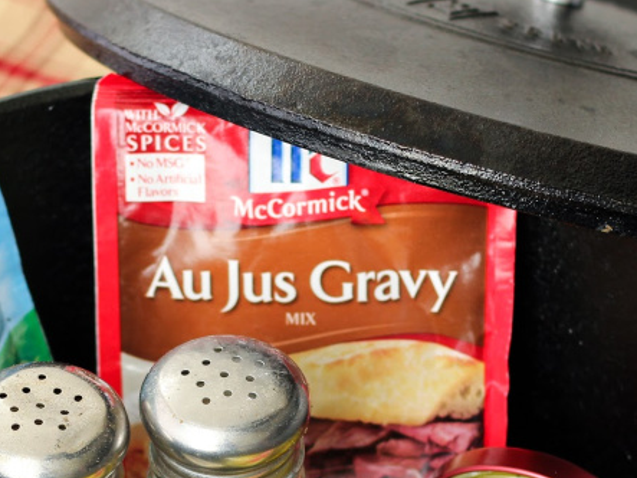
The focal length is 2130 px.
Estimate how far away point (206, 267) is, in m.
0.588
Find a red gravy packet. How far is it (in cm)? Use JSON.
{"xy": [302, 295], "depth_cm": 59.0}
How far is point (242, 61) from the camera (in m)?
0.497
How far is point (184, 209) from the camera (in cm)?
58.2
